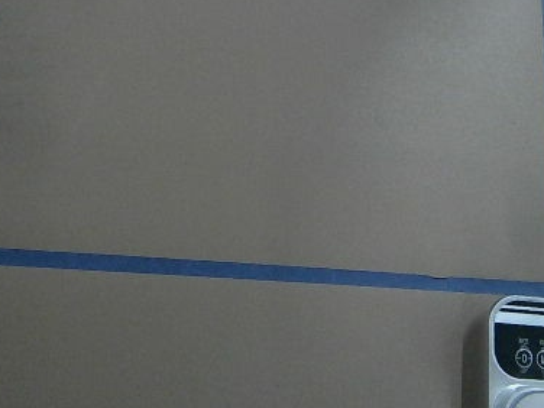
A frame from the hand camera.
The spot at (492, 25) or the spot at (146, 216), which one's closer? the spot at (146, 216)
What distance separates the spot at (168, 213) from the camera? about 0.425m
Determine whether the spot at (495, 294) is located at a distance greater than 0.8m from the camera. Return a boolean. false
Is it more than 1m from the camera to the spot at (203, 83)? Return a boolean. false
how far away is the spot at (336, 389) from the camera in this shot about 0.422m
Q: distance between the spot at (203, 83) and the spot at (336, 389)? about 0.213m
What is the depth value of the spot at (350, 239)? about 0.440m
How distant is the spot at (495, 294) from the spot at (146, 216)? about 0.235m
